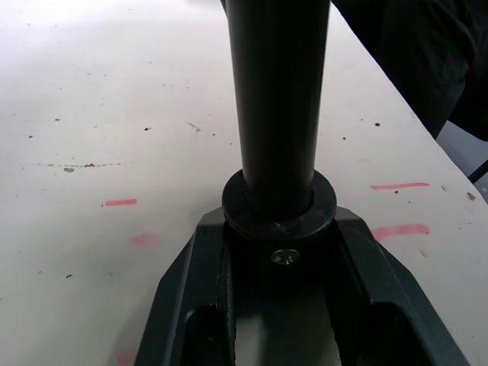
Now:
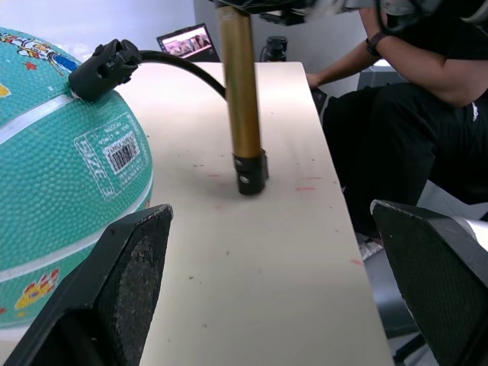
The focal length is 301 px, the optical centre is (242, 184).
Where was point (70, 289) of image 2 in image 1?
on the gripper
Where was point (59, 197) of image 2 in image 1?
out of view
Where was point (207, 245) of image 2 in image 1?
out of view
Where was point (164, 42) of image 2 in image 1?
out of view
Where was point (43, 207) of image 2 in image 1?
out of view
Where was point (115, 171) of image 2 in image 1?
out of view
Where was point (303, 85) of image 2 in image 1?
out of view
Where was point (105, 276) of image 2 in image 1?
on the gripper
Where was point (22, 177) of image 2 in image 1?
out of view
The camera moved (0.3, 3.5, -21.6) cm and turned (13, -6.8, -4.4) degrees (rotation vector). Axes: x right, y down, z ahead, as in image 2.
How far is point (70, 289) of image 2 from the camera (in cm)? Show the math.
In image 1: it moves with the camera, so can't triangulate
Depth ≈ 5.8 cm
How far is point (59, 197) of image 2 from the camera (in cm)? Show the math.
In image 1: out of view, so can't triangulate
Depth ≈ 13.6 cm
